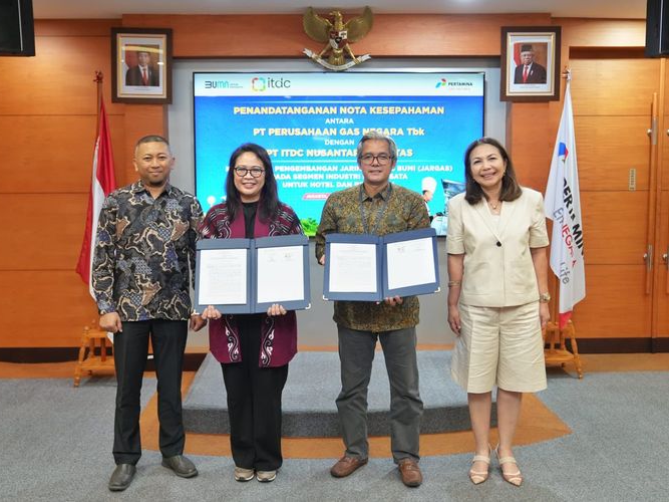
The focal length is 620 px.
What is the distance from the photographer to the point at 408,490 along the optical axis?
2633mm

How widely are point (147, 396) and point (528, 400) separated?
240 cm

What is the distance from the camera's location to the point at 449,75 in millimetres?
4565

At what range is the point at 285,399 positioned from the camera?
11.3 feet

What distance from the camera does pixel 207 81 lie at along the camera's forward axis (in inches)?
178

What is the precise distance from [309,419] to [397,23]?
2862mm

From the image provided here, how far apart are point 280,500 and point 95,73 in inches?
137

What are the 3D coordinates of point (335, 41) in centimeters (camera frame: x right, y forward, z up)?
(1, 436, 146)

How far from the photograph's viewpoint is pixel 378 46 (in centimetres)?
449

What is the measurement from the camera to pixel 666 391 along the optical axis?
13.2ft

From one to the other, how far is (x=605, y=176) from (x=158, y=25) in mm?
3539

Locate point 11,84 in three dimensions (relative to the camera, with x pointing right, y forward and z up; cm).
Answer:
(-242, 465, 124)

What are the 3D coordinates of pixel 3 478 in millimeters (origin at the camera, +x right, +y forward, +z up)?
(-1481, 2776, -1016)

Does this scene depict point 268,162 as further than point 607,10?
No

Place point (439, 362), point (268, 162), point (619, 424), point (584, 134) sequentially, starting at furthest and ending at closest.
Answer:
point (584, 134) > point (439, 362) > point (619, 424) > point (268, 162)

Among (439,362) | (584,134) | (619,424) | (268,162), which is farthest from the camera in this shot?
(584,134)

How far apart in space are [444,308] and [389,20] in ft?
7.04

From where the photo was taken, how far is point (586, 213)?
4870 millimetres

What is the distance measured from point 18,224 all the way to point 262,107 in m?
2.07

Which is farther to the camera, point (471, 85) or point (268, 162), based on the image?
point (471, 85)

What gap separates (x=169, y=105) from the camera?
458 cm

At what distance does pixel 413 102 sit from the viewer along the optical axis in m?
4.57

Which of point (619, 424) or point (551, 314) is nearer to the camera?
point (619, 424)
